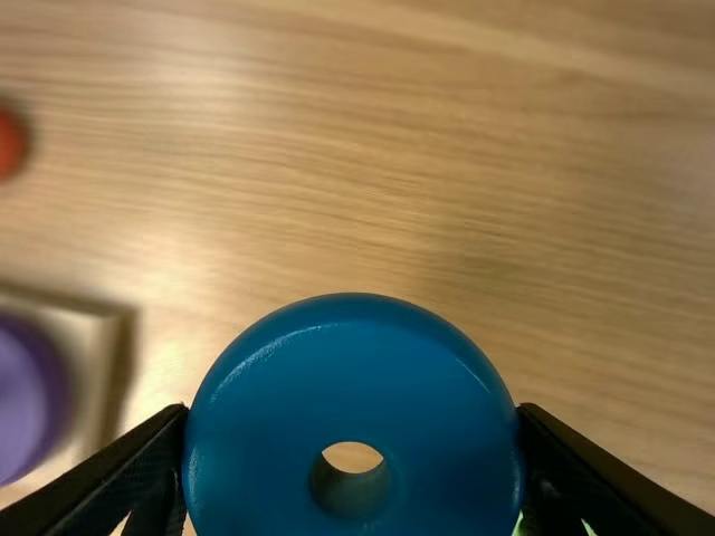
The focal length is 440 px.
<question>Give the depth of the surface at x=232, y=141 relative to the camera. In mm, please.</question>
<answer>203</answer>
<question>I'd like the distance from the camera to the surface at x=274, y=303. In mm, please.</question>
<answer>207</answer>
<question>Next, the distance between the surface at x=704, y=286 and the surface at x=232, y=141. In mm, please.</question>
<answer>232</answer>
<question>Range to the surface at x=172, y=193 in mm?</question>
<answer>205</answer>
<question>distance camera the surface at x=638, y=131
In mm, please.</question>
<answer>198</answer>
